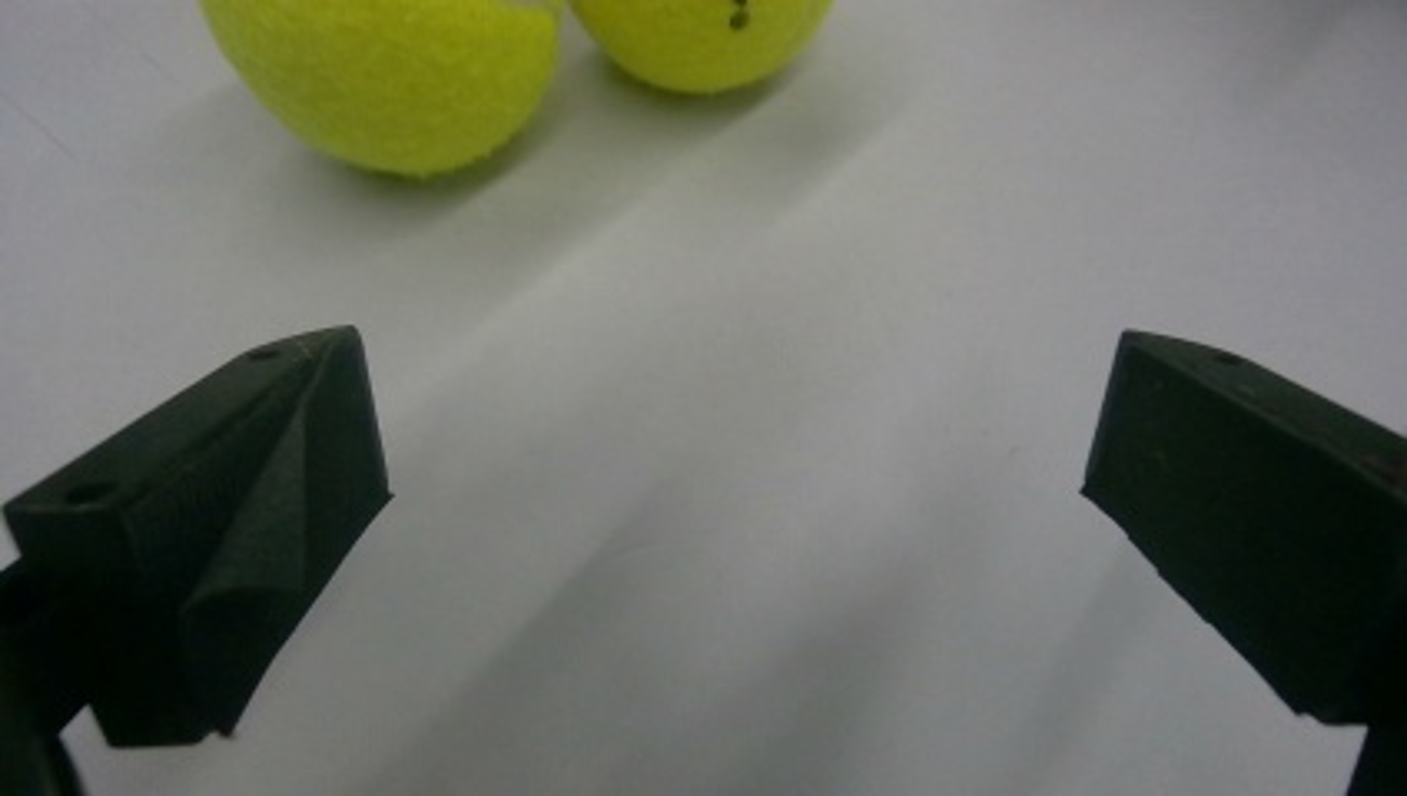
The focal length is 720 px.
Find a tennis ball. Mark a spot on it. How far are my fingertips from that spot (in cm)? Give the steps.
Where the fingertips would meet: pixel (735, 367), depth: about 10.8 cm
Tennis ball: pixel (403, 81), depth: about 13.3 cm
Ahead = object depth - fingertip depth = 13.3 - 10.8 = 2.5 cm
Right of the fingertips: about -6.0 cm
Down from the fingertips: about -5.4 cm
Straight-line distance = sqrt(ahead^2 + right^2 + down^2) = sqrt(2.5^2 + (-6.0)^2 + (-5.4)^2) = 8.5 cm
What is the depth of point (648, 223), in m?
0.168
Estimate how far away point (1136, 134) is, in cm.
19.4
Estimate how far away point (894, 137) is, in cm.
18.7
